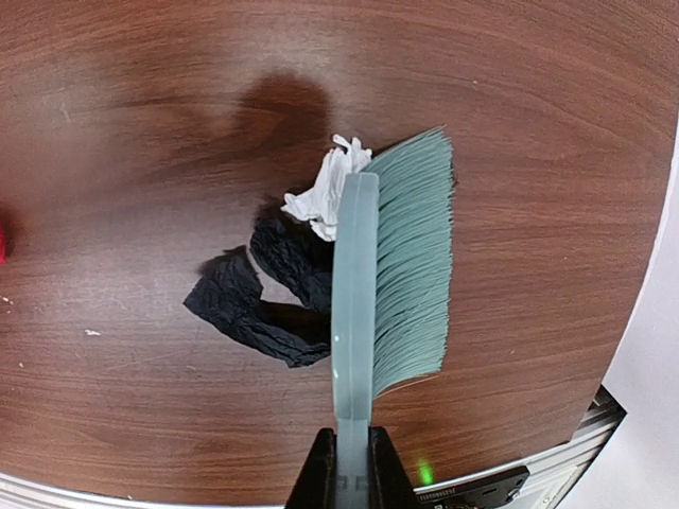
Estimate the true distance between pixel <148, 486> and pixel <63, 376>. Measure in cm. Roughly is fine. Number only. 12
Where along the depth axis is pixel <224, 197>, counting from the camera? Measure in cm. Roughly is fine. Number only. 14
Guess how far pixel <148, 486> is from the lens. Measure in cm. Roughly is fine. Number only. 21
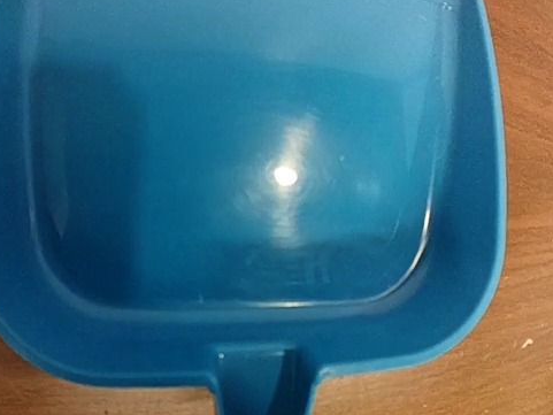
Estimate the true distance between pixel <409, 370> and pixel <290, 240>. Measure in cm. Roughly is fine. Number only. 8
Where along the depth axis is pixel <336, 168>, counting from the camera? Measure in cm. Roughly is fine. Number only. 10
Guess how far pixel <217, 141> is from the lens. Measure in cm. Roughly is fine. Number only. 10
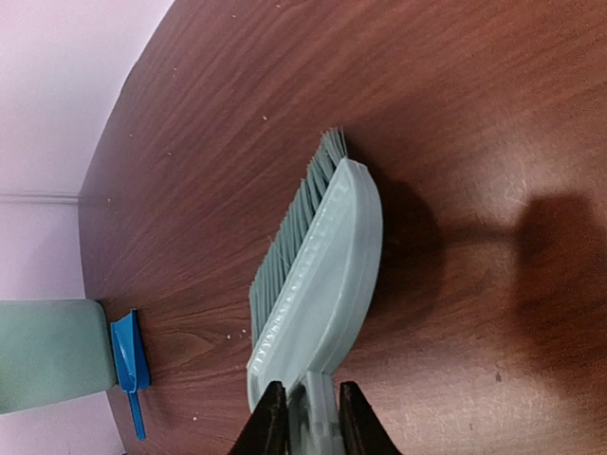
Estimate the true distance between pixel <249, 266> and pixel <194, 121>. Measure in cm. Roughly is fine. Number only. 15
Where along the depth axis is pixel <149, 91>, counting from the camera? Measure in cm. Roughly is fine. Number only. 36
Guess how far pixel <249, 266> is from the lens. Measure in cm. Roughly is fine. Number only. 21
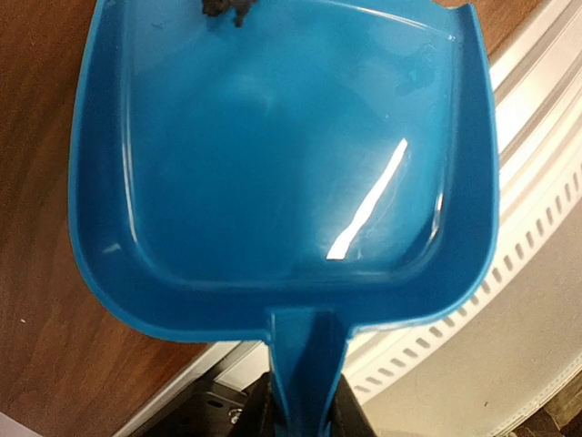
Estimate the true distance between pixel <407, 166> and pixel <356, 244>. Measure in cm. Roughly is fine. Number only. 3
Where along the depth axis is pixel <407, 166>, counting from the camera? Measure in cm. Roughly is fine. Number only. 9
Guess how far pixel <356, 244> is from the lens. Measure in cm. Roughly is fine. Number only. 9
